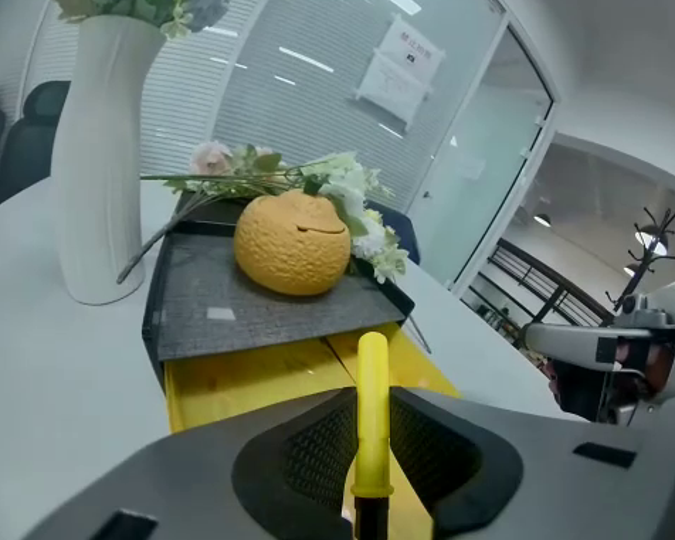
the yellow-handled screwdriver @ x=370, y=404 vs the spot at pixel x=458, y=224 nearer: yellow-handled screwdriver @ x=370, y=404
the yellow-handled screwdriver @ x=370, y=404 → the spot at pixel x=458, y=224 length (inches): 79.1
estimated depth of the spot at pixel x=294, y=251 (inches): 5.7
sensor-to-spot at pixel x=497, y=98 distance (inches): 45.4
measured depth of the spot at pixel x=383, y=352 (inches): 4.5
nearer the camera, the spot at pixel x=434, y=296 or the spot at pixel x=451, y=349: spot at pixel x=451, y=349
